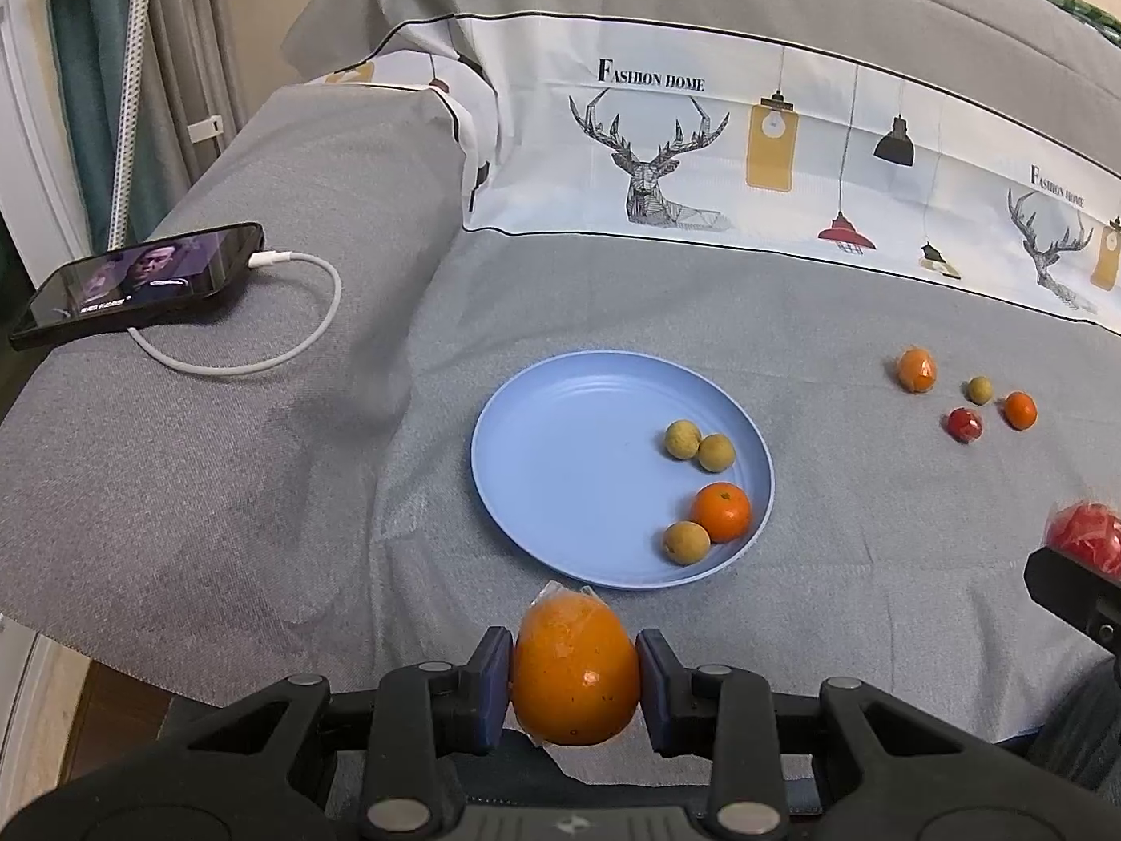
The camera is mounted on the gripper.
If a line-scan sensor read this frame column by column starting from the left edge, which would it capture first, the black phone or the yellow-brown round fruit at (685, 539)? the black phone
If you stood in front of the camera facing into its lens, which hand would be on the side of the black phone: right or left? right
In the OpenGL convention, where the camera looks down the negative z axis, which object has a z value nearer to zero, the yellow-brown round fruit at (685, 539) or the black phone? the black phone
